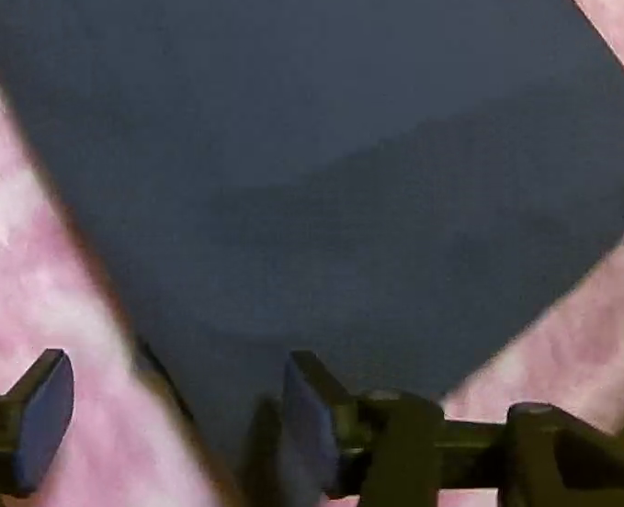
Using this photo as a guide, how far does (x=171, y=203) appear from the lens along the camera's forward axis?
7.29 inches

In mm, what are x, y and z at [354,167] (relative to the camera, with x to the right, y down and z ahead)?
(14, -28, 225)

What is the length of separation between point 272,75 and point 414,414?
143 mm

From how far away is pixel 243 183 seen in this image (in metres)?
0.199

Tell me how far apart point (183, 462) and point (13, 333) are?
5.5cm

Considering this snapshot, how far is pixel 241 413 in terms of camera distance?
0.579 feet

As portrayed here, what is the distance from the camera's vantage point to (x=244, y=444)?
17.5 cm

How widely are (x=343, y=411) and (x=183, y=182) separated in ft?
0.325

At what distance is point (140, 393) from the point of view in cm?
16.8

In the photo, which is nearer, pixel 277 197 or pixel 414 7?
pixel 277 197

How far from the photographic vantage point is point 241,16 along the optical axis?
0.219 meters

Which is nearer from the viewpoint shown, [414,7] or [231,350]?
[231,350]

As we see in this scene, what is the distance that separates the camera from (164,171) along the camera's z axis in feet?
0.613

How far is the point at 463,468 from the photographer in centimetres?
10.4

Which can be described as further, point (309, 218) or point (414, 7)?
point (414, 7)

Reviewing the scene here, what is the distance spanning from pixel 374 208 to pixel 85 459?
121mm

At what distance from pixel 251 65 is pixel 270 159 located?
3.3 cm

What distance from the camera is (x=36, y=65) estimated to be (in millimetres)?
174

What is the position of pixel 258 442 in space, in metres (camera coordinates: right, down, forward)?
(-0.013, 0.050, 0.177)

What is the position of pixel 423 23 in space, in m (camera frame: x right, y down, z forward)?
(0.049, -0.095, 0.275)

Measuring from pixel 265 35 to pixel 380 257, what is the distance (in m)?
0.083
